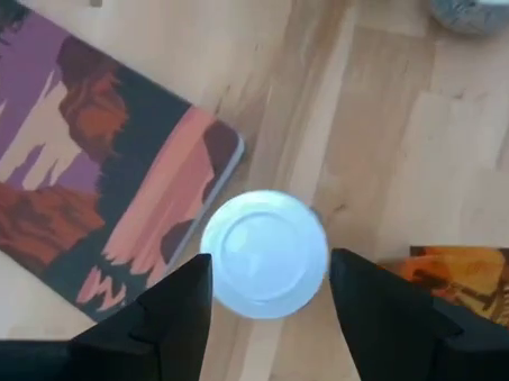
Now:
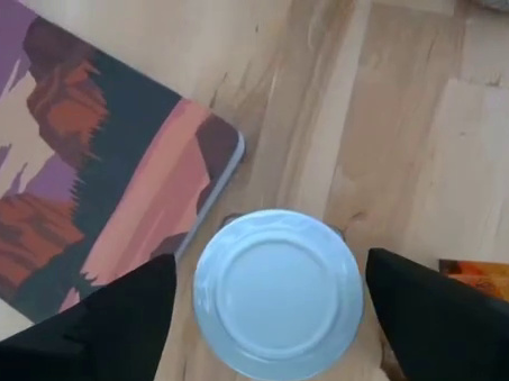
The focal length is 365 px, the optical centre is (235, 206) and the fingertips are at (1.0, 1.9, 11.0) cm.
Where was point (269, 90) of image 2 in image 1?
[266, 99]
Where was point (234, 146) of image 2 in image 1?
[235, 146]
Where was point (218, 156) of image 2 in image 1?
[221, 155]
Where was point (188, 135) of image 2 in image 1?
[196, 137]
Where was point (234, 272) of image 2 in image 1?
[228, 234]
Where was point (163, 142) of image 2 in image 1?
[175, 142]
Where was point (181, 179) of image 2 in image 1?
[189, 174]
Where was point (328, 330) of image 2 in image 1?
[299, 282]
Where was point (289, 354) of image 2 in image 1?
[273, 297]
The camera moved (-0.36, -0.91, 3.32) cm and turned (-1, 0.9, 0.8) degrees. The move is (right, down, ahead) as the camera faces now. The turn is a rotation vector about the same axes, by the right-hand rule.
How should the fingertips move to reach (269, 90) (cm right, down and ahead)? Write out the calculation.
In image 1: (266, 99)
Lens distortion: small
With the camera's turn undone = (266, 99) rotated by (1, -0.9, -0.8) degrees = (259, 92)
Shift in x = 259 - 269 = -10 px
Pixels from centre = 259 - 235 = 24 px
Depth = (focal length · move right - pixels from centre · move ahead) / shift = (365 · (-0.36) - 24 · 3.32) / (-10) = (-131.4 - 79.68) / (-10) = -211.08 / (-10) = 21.1 cm
Right of the camera = (x - centre x) · depth / focal length = (269 - 235) · 21.1 / 365 = 2.0 cm
Down from the camera = (y - centre y) · depth / focal length = (90 - 206) · 21.1 / 365 = -6.7 cm
From the fingertips = (right, down, depth) - fingertips = (2.0, -6.7, 21.1) - (1.0, 1.9, 11.0) = (1.0, -8.6, 10.1) cm
Between the fingers? no
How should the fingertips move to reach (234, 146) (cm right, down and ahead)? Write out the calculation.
In image 1: (235, 146)
Lens distortion: small
With the camera's turn undone = (235, 146) rotated by (1, -0.9, -0.8) degrees = (228, 139)
Shift in y = 139 - 146 = -7 px, too small to triangulate
Depth by eye ≈ 18.8 cm
Right of the camera = (x - centre x) · depth / focal length = (234 - 235) · 18.8 / 365 = -0.1 cm
Down from the camera = (y - centre y) · depth / focal length = (146 - 206) · 18.8 / 365 = -3.1 cm
From the fingertips = (right, down, depth) - fingertips = (-0.1, -3.1, 18.8) - (1.0, 1.9, 11.0) = (-1.1, -5.0, 7.8) cm
Between the fingers? no
